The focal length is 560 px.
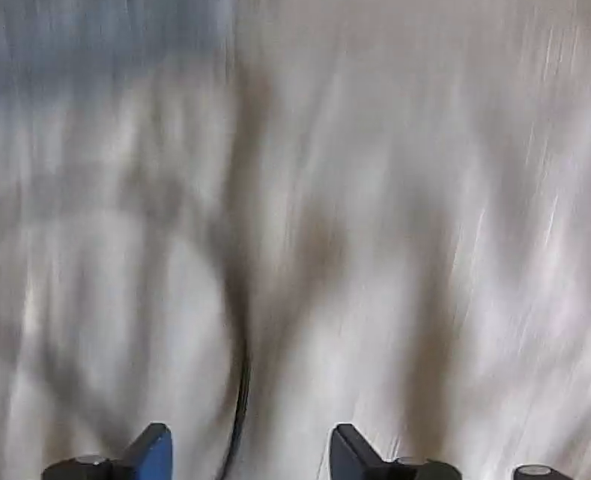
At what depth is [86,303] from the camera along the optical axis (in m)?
0.237

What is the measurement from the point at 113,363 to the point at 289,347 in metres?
0.076

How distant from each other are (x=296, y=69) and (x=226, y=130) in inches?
2.49

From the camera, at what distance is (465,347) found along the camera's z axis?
0.804 feet

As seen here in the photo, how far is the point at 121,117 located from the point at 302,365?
16.0 cm

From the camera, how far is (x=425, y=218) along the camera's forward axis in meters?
0.273

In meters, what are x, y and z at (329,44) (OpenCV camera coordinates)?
(0.022, -0.119, 0.326)

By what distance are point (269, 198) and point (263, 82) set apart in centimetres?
7.6

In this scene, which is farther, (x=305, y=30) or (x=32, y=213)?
(x=305, y=30)

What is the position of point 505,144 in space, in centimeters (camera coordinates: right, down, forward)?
(11.8, -5.5, 29.7)

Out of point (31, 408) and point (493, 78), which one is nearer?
point (31, 408)

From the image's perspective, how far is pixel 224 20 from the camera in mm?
322

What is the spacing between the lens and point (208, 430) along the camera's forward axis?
0.217m

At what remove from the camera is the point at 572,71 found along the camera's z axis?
0.328 metres

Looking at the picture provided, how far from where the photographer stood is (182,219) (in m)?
0.257

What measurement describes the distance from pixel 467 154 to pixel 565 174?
0.060m

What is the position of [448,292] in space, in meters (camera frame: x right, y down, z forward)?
(0.072, 0.024, 0.257)

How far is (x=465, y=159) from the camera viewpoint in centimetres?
29.1

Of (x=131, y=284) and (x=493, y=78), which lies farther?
(x=493, y=78)

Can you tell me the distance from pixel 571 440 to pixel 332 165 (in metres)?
0.178

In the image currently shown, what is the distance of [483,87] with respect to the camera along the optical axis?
0.316 metres
